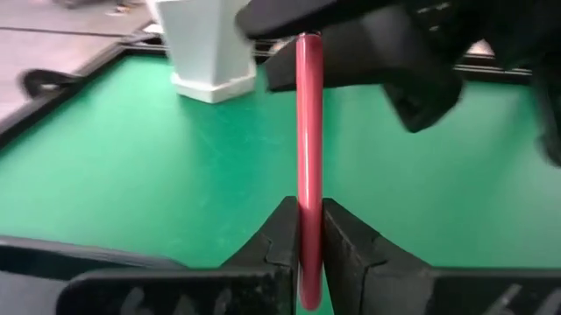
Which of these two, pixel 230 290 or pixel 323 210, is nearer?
pixel 230 290

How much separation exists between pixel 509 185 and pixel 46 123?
1.926 feet

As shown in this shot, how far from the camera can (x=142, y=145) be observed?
35.5cm

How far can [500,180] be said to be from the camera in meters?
0.309

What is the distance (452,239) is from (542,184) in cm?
14.2

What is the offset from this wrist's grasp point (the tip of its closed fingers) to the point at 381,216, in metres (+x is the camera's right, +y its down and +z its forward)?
(0.086, 0.036, 0.166)

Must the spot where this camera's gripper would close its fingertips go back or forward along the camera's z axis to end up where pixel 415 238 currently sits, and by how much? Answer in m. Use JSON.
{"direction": "forward", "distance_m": 0.149}

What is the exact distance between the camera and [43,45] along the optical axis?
271.4cm

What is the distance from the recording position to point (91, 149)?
35.1cm

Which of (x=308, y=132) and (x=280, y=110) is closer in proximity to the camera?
(x=308, y=132)

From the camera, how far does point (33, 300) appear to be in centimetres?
21.8

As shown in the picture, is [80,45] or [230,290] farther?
[80,45]

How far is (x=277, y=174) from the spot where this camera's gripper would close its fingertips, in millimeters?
208

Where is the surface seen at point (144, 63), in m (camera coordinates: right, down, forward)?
(-0.259, -0.181, 0.527)

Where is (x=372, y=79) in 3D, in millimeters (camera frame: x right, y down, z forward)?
(38, -35, 122)

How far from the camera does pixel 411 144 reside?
1.160 ft

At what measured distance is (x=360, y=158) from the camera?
0.336m

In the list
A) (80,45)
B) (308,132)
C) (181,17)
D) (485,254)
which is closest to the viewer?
(308,132)

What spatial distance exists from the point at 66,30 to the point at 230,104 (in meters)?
3.677

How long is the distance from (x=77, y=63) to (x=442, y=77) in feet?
10.140

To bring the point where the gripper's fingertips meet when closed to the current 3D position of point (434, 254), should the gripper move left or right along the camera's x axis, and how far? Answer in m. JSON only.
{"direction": "right", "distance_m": 0.122}

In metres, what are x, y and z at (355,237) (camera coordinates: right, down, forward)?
(0.018, 0.020, 0.071)

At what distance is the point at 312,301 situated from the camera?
0.096 meters

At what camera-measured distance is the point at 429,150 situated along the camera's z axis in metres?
0.346

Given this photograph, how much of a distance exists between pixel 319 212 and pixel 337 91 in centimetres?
38.4

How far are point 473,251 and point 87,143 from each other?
445 mm

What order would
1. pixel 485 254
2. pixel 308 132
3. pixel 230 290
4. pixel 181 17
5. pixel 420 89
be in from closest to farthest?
pixel 230 290 → pixel 308 132 → pixel 420 89 → pixel 485 254 → pixel 181 17
